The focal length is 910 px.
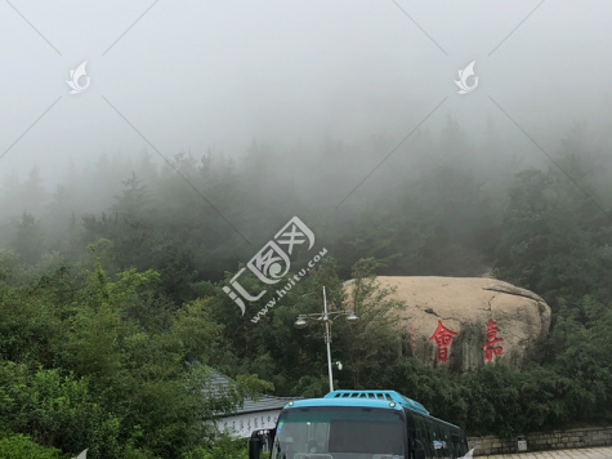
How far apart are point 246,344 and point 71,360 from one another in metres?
28.8

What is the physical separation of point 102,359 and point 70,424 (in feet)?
9.05

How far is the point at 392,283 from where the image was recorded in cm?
4532

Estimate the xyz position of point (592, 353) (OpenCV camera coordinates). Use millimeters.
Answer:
(14354, 6274, 46235)

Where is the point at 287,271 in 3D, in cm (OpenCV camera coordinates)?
(-104, 241, 5203)

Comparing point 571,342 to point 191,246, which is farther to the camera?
point 191,246

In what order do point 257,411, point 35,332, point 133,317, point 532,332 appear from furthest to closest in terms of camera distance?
point 532,332
point 133,317
point 257,411
point 35,332

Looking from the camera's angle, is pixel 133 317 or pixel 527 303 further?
pixel 527 303

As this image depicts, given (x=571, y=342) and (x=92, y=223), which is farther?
(x=92, y=223)

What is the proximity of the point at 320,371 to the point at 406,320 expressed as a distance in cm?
469

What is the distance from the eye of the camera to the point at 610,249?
61265mm

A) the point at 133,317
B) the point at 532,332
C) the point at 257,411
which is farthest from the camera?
the point at 532,332

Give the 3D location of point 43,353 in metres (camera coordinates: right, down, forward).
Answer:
(-5.72, 2.71, 19.62)

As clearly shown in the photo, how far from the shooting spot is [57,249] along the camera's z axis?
73.2 meters

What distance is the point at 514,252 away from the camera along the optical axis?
66.4m

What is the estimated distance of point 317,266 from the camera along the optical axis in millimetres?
50355

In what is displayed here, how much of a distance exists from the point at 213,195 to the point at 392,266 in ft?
48.9

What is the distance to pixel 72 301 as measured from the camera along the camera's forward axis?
23665 millimetres

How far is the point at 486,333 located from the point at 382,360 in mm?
5453

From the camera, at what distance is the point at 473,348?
43127 millimetres

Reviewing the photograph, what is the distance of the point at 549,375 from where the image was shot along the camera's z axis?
43.4 metres

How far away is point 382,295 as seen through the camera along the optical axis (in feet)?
138

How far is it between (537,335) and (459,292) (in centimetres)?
491
